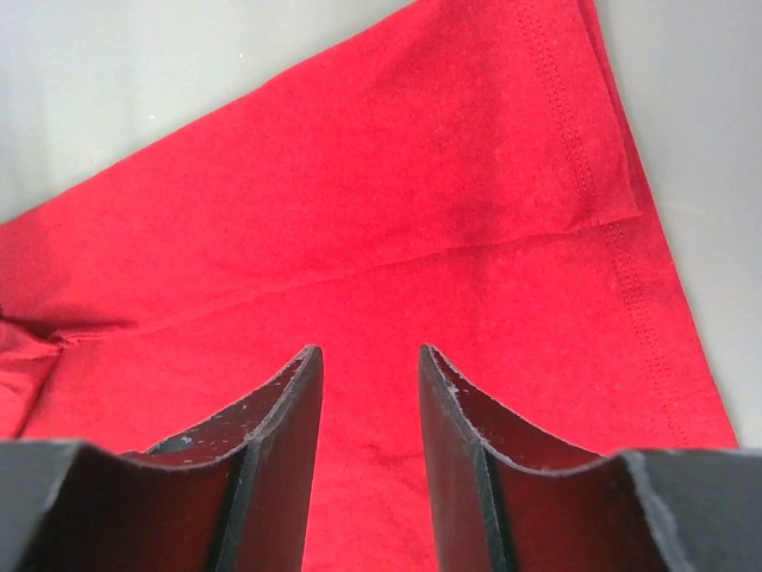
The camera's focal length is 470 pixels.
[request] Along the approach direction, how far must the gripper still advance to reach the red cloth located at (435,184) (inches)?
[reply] 4.6
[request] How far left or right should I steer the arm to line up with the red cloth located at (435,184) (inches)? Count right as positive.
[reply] 1.3
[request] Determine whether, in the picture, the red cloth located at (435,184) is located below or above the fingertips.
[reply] above
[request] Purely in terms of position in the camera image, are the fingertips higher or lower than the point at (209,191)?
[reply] lower
